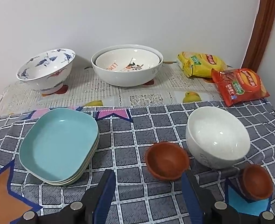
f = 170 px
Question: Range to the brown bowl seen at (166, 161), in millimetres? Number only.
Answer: 271

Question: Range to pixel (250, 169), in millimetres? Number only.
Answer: 236

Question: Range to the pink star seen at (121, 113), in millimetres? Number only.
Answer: 364

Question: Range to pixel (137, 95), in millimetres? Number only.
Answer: 405

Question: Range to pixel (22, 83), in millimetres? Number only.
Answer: 477

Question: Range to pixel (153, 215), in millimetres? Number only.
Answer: 209

